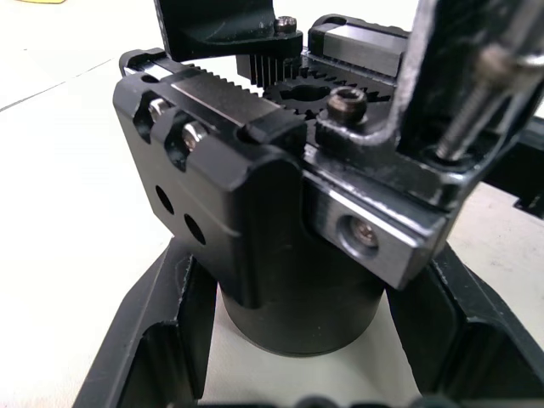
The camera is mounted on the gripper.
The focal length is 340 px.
1. Quick one: depth of the spot at x=188, y=38? Use a full sentence.
The range from the camera to the spot at x=188, y=38 is 68 mm.
2. How much distance lies between the spot at x=308, y=337 and the spot at x=274, y=51, point to point? Use a full sentence.
The spot at x=274, y=51 lies at a distance from the spot at x=308, y=337 of about 65 mm.
3. What's the depth to the spot at x=308, y=337? Use a full sentence.
The photo places the spot at x=308, y=337 at a depth of 79 mm.
4. From where this photo was taken, how far away is the spot at x=315, y=281? Use a full sentence.
From where the picture was taken, the spot at x=315, y=281 is about 65 mm away.
5. Looking at this photo, what's the depth of the spot at x=314, y=307? Use a full sentence.
Measured from the camera, the spot at x=314, y=307 is 72 mm away.
6. Guess how far the spot at x=303, y=65 is from the lens. Use a full sentence.
The estimated depth of the spot at x=303, y=65 from the camera is 72 mm.
